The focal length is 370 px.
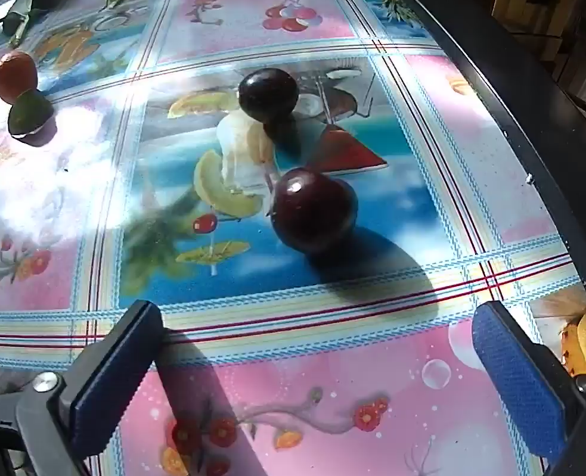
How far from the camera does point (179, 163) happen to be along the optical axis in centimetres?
14.7

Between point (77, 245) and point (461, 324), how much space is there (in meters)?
0.144

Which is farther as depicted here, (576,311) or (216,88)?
(216,88)

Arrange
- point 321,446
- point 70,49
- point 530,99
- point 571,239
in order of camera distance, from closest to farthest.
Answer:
point 321,446 < point 571,239 < point 530,99 < point 70,49

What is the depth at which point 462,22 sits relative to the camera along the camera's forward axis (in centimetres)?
18.8

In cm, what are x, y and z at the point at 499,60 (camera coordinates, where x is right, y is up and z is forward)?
(11.6, 9.8, 16.5)

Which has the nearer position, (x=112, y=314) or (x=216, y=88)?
(x=112, y=314)

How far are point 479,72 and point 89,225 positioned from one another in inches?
7.87

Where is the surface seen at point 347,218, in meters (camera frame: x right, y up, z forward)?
(0.016, 0.006, 0.109)

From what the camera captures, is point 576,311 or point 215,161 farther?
point 215,161

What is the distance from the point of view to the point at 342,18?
8.08 inches

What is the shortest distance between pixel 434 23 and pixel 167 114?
17.0cm

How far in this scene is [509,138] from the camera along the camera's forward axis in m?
0.145

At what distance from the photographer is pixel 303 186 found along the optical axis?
0.104 meters

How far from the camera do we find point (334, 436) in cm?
9.3

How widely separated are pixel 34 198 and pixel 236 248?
10.9 centimetres

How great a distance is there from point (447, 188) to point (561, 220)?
51 mm

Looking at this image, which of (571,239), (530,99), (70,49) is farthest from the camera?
(70,49)

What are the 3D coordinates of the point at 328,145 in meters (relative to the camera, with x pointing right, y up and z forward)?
(0.015, 0.038, 0.147)

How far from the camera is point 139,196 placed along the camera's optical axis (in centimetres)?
14.0

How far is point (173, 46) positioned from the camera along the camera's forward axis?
0.651 feet

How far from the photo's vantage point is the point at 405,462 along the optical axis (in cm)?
8.7

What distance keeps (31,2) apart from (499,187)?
1.573 ft
